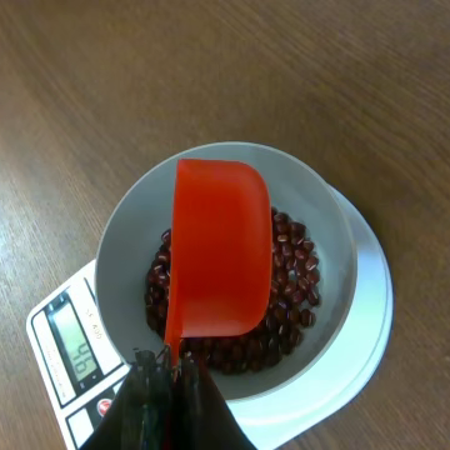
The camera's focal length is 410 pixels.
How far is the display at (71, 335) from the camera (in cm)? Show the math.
Actual size ≈ 4.9 cm
Edges: (61, 308), (87, 376)
Size in the image = √((87 - 61)² + (376 - 308)²) = 73 px
Distance from the camera = focal length · actual size / size in the image = 410 · 4.9 / 73 = 27.5 cm
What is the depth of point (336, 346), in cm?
19.5
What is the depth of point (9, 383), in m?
0.30
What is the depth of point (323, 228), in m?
0.19
